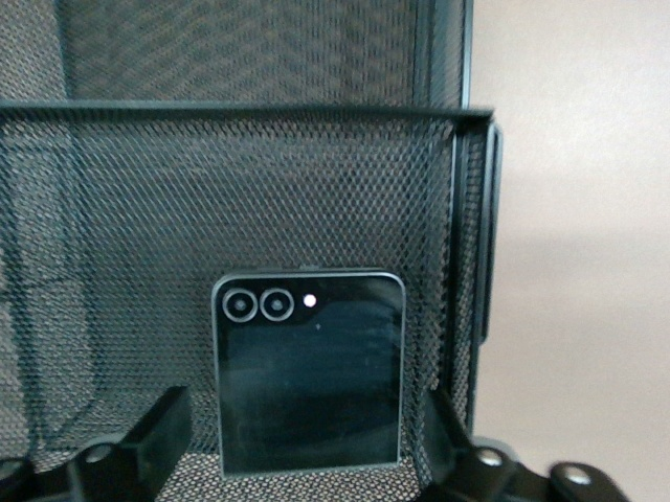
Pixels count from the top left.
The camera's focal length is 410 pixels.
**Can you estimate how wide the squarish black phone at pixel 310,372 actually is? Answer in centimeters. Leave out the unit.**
8.4

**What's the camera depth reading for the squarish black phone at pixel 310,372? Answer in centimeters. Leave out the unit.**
18.1

